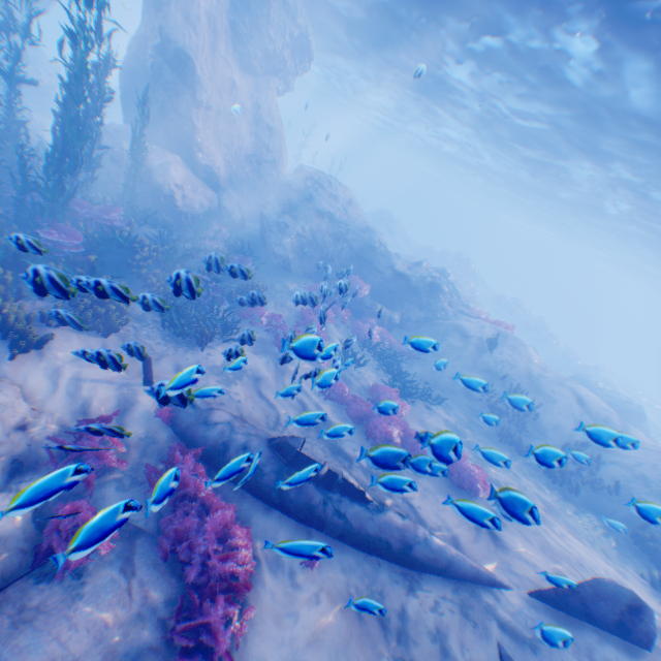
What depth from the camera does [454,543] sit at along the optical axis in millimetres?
7000

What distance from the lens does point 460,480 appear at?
29.3ft

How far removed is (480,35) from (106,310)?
1630 cm

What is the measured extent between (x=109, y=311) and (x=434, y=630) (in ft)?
33.0

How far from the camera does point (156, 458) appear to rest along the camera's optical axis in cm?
682

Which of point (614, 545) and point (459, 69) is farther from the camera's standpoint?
point (459, 69)

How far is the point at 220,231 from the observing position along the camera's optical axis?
1450 cm

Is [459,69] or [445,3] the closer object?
[445,3]

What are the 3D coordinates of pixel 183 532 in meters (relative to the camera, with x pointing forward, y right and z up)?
(5.47, -2.44, -3.34)

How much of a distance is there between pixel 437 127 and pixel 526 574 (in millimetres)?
31838

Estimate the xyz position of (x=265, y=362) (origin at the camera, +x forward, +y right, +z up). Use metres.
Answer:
(11.30, -2.21, -1.08)

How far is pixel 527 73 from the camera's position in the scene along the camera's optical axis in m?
13.4

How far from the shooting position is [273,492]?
22.6 feet

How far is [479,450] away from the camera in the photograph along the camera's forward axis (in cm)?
676

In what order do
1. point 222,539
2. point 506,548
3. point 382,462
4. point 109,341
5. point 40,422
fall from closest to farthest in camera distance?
point 382,462
point 222,539
point 40,422
point 506,548
point 109,341

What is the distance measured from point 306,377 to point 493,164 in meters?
33.6

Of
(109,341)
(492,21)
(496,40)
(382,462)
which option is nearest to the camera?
(382,462)

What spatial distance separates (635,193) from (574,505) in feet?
61.7

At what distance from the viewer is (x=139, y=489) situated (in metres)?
6.19

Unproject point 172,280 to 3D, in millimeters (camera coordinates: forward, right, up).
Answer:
(5234, -2495, 793)

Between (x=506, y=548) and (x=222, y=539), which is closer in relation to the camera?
(x=222, y=539)

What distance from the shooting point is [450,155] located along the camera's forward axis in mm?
36781

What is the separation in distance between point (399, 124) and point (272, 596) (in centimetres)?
4105
